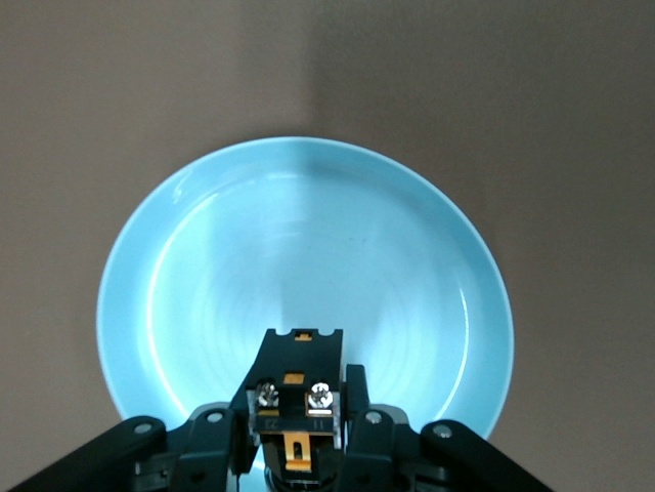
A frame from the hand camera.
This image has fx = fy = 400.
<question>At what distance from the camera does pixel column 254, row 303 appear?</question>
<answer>About 18.8 centimeters</answer>
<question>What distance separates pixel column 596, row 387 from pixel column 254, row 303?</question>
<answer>About 16.7 centimeters</answer>
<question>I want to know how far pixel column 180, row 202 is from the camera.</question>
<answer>About 17.2 centimeters</answer>
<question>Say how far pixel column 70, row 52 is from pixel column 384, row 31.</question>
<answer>About 14.0 centimeters</answer>
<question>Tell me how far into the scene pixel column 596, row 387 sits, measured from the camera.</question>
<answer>About 18.7 centimeters</answer>
